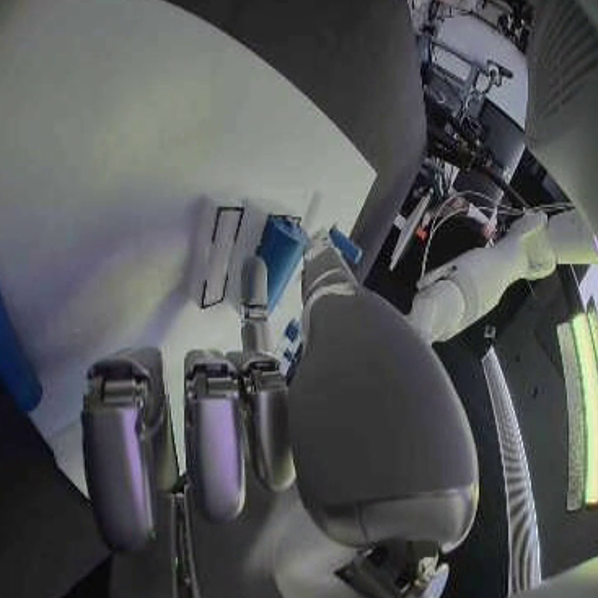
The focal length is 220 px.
Which one's nearer, the spot at pixel (250, 204) or the spot at pixel (395, 119)? -> The spot at pixel (250, 204)
Between the spot at pixel (119, 285) and the spot at pixel (474, 391), which is at greater depth? -> The spot at pixel (474, 391)
From this vantage point, how far off is the spot at pixel (167, 168)? [centimeters] Don't use digits. -> Eight centimetres
Measure the spot at pixel (395, 119) to the spot at pixel (250, 204), straight line. [centimeters] Don't use digits. -> Twenty-five centimetres
Is the spot at pixel (378, 227) or the spot at pixel (175, 279) the nearer one? -> The spot at pixel (175, 279)
Measure the straight-line distance from the spot at pixel (167, 168) to the spot at pixel (119, 285). [centimeters] Don't use digits. -> Five centimetres
